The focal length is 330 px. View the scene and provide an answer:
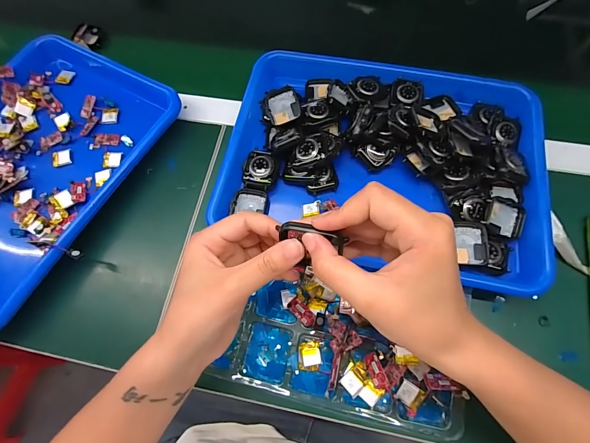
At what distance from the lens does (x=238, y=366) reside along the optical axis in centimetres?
31.1

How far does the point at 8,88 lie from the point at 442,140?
52.4cm

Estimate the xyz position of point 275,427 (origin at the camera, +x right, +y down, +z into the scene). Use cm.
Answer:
(-2.6, 26.6, 42.4)

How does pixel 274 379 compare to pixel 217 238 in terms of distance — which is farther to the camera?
pixel 274 379

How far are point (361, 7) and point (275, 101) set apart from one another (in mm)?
764

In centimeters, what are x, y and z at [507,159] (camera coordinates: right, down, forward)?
(21.4, -6.3, 33.1)

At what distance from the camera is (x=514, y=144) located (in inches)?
13.99

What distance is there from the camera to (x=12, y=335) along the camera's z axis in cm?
33.5

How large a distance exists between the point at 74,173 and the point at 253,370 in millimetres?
307

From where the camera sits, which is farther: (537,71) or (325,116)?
(537,71)

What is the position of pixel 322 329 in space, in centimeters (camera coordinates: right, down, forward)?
(2.6, 10.2, 30.9)

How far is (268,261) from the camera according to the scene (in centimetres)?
21.0

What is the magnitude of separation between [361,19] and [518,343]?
3.118 ft

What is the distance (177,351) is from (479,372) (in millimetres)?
182

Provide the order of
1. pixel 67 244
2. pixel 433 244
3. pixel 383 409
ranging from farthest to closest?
pixel 67 244, pixel 383 409, pixel 433 244

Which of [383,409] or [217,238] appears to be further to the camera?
[383,409]

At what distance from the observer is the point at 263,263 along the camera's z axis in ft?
0.688

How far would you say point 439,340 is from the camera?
0.184 m

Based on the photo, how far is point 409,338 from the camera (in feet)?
0.599

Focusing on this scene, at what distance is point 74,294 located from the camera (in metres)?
0.373

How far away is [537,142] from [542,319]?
7.08 inches

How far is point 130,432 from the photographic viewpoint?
245mm

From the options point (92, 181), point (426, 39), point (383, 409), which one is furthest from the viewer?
point (426, 39)
